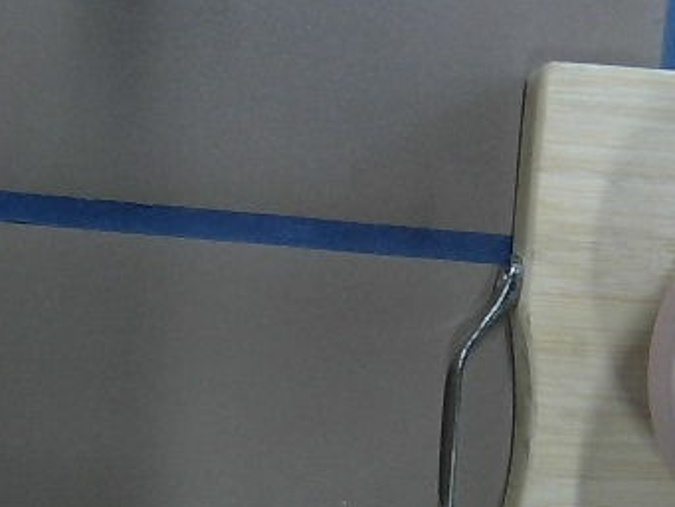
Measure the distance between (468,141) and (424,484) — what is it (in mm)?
115

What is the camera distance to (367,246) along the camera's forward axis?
0.304 meters

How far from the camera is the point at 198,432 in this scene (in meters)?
0.296

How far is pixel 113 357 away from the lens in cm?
29.3

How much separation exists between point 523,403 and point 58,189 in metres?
0.166

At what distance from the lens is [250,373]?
299mm

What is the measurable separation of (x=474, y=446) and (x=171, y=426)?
0.101 m

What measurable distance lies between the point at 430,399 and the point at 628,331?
66mm

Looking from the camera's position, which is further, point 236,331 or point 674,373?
point 236,331

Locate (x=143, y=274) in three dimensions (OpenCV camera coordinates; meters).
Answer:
(-0.063, 0.007, 0.295)

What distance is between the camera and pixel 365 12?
30.6cm

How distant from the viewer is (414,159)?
1.006 feet

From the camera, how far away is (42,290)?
29.1 cm

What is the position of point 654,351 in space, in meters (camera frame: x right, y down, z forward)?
(0.089, 0.028, 0.266)

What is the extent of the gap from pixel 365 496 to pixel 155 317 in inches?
3.60

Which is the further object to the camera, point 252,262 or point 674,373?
point 252,262

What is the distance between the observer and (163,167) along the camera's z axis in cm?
29.6

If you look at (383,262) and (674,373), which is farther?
(383,262)

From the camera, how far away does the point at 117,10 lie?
29.6 cm

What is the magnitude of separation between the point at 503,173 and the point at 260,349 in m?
0.099

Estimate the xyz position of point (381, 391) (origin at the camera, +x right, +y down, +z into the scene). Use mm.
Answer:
(14, 46, 304)
